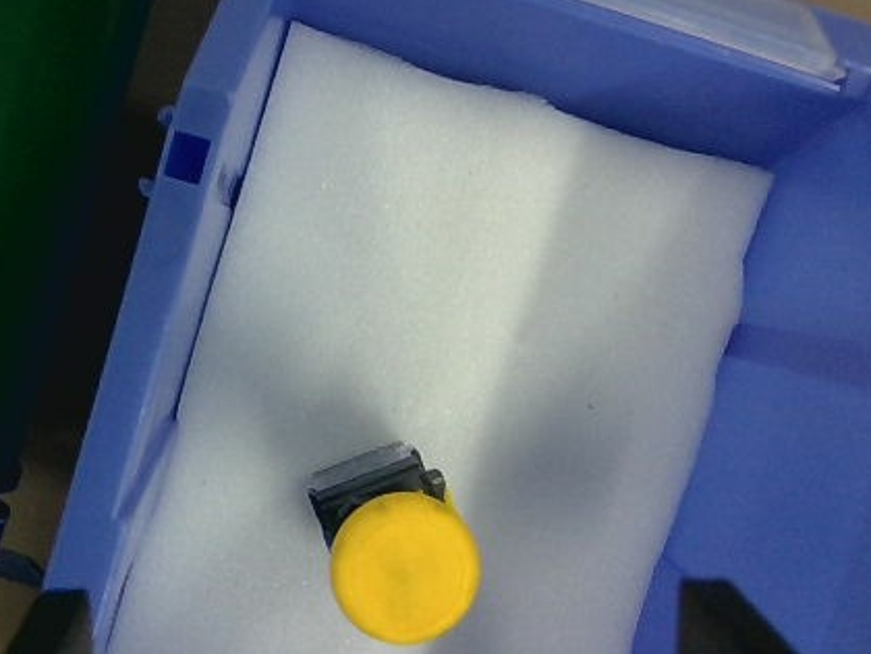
What's the z-distance of the yellow button from the camera (inches)?
10.3 inches
the yellow button, width
Use inches.
1.6 inches
